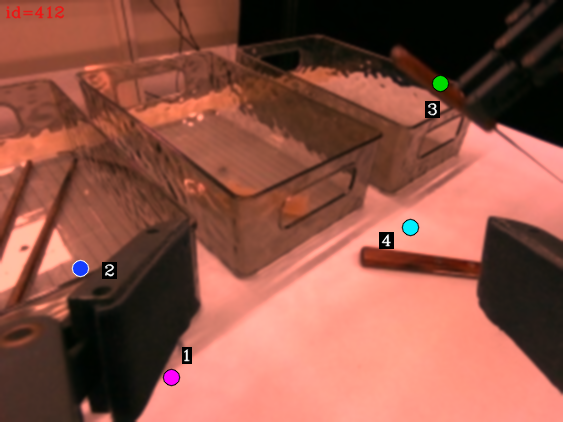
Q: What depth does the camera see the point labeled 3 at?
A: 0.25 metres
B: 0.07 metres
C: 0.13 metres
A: A: 0.25 metres
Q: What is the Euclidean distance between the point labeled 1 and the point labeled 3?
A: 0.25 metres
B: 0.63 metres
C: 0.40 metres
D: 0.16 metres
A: A: 0.25 metres
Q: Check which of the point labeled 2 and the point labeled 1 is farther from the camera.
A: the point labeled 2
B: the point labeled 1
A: A: the point labeled 2
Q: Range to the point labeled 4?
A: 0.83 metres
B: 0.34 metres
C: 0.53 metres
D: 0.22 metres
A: B: 0.34 metres
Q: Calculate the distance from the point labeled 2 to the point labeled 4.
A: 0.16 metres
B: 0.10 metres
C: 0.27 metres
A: C: 0.27 metres
